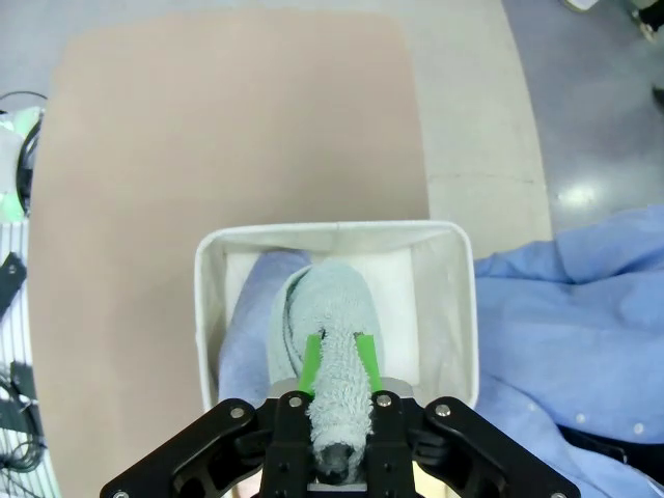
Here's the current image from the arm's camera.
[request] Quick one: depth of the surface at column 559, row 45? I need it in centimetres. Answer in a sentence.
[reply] Relative to the camera, the surface at column 559, row 45 sits at a depth of 177 centimetres.
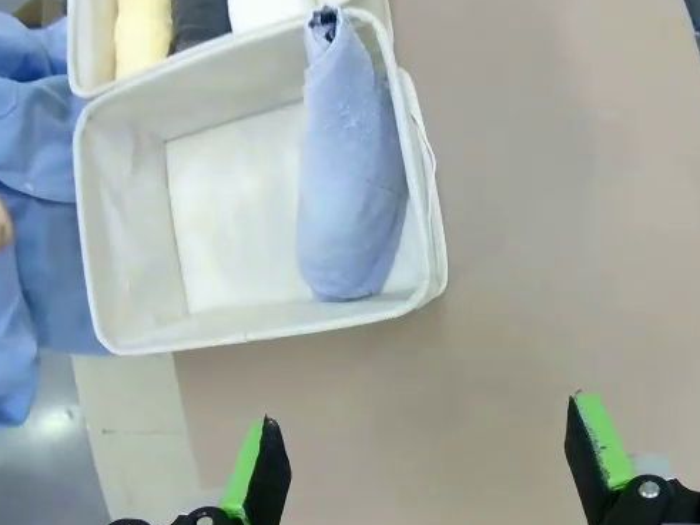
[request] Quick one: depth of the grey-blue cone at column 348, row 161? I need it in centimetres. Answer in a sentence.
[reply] Relative to the camera, the grey-blue cone at column 348, row 161 sits at a depth of 35 centimetres.
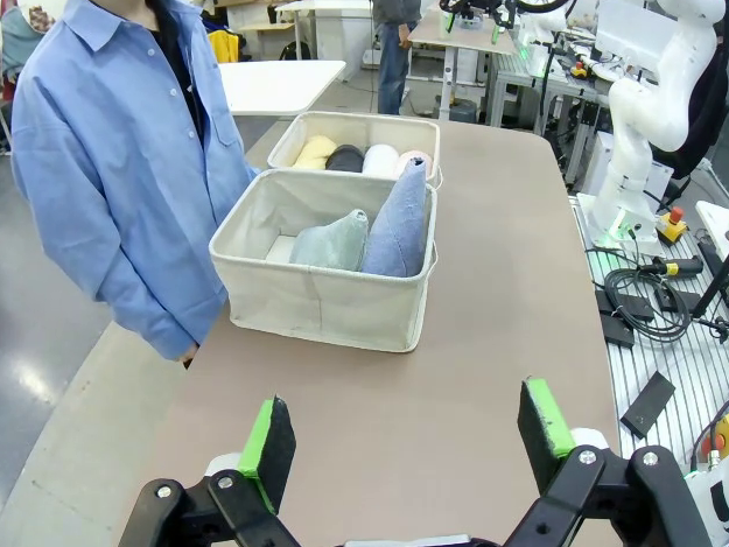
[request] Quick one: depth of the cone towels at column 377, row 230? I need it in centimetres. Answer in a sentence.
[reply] Relative to the camera, the cone towels at column 377, row 230 sits at a depth of 57 centimetres.
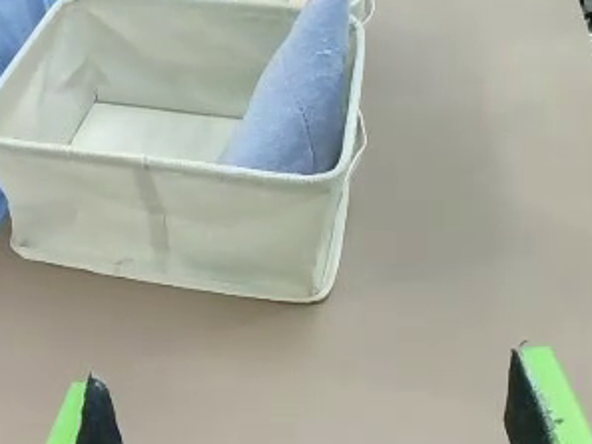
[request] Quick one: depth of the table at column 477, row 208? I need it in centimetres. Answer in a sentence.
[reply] Relative to the camera, the table at column 477, row 208 sits at a depth of 66 centimetres.
